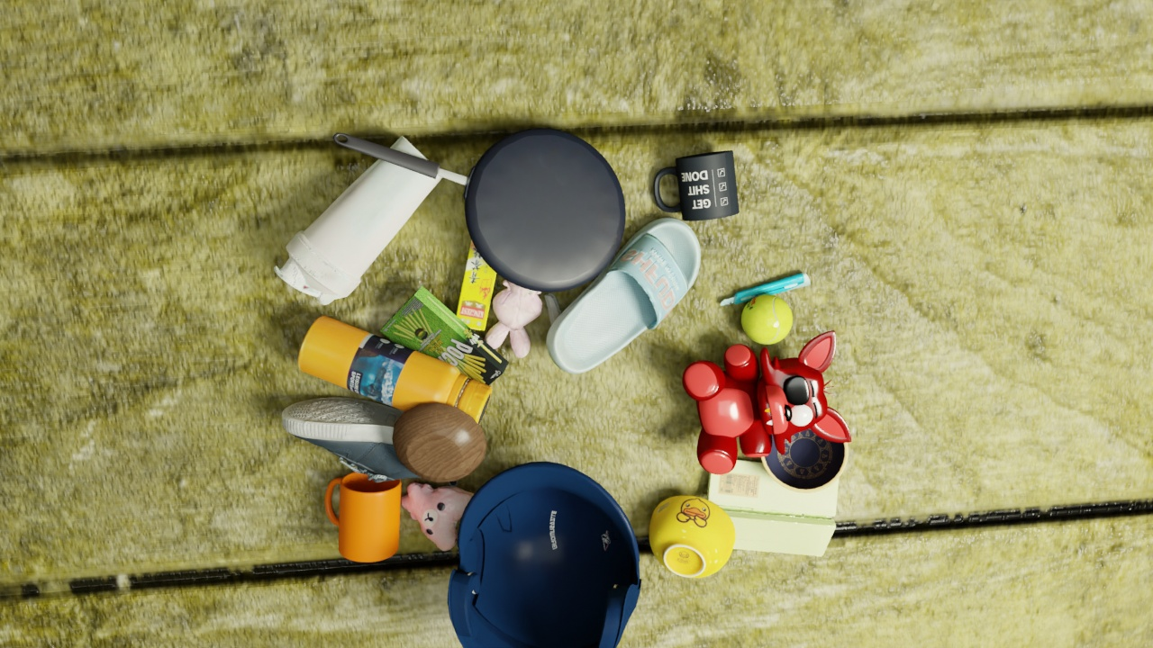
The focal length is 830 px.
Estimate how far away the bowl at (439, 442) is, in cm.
100.4
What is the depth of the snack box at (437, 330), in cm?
105.6
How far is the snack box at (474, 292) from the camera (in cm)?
105.3
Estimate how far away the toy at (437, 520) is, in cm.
110.7
